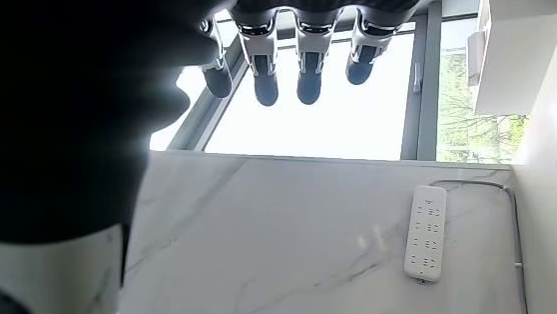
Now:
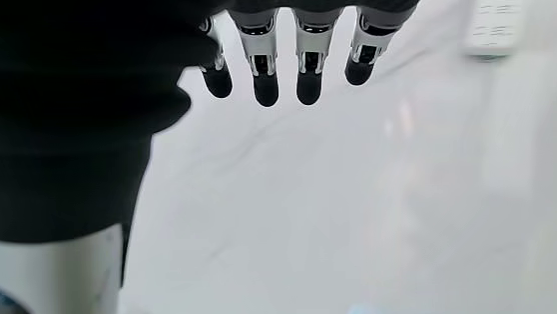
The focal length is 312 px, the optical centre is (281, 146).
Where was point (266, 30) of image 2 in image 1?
on the gripper
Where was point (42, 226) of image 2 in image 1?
on the gripper
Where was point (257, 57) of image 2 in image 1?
on the gripper
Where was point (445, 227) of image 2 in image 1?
out of view
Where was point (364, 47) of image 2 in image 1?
on the gripper
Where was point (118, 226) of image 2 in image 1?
on the gripper
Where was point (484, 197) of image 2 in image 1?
out of view
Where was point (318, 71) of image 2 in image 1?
on the gripper
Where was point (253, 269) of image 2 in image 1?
out of view
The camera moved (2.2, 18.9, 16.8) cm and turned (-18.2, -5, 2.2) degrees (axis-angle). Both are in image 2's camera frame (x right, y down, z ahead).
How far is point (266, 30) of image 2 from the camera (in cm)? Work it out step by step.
Same point in image 1: it moves with the camera, so can't triangulate
Estimated depth ≈ 13.2 cm
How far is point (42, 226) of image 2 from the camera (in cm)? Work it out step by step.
Same point in image 1: it moves with the camera, so can't triangulate
Estimated depth ≈ 5.0 cm
